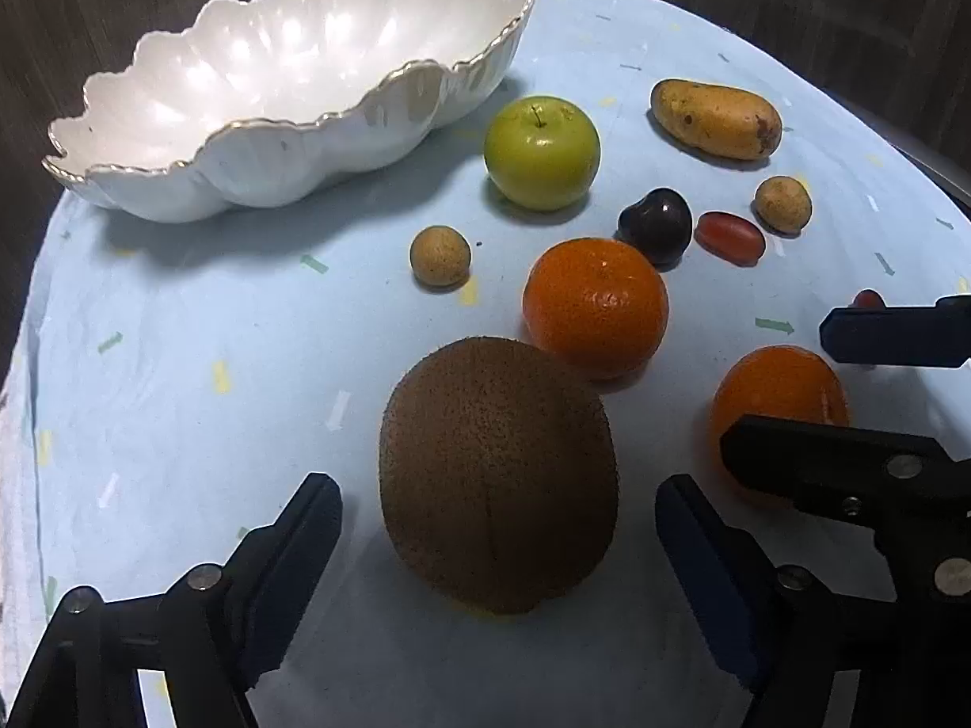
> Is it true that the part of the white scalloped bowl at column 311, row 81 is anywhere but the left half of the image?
no
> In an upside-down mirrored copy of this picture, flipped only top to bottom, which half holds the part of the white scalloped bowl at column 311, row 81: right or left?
left
